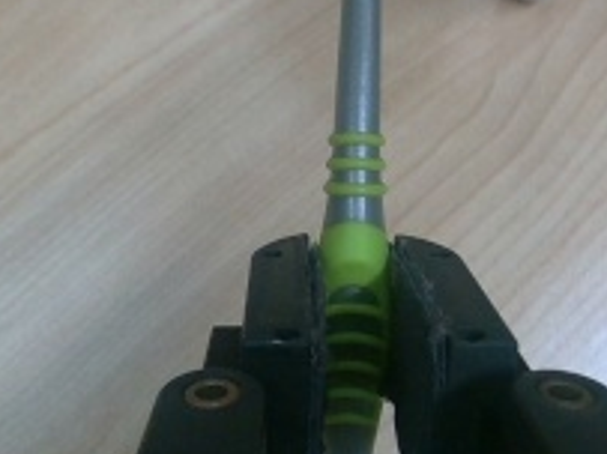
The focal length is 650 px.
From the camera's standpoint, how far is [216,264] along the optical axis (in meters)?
0.199

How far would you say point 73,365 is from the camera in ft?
0.623

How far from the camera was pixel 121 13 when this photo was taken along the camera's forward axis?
0.727 feet

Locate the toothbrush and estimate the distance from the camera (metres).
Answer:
[354, 195], 0.106 metres

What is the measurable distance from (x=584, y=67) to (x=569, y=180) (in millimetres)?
40

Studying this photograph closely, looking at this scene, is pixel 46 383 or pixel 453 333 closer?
pixel 453 333

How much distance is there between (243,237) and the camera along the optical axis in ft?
0.659

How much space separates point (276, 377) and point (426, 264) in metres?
0.032

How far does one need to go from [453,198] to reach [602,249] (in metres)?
0.048

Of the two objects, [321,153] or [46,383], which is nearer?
[46,383]

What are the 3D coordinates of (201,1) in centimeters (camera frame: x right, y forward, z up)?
(-3.4, 22.3, 7.5)

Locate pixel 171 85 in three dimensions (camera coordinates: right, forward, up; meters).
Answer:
(-0.043, 0.215, 0.046)

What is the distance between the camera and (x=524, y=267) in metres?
0.199

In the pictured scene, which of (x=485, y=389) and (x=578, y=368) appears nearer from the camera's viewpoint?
(x=485, y=389)

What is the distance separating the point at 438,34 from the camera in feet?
0.722

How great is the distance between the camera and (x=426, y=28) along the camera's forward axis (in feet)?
0.723

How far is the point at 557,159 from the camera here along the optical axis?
0.684 feet

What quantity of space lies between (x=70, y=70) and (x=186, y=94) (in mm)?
40
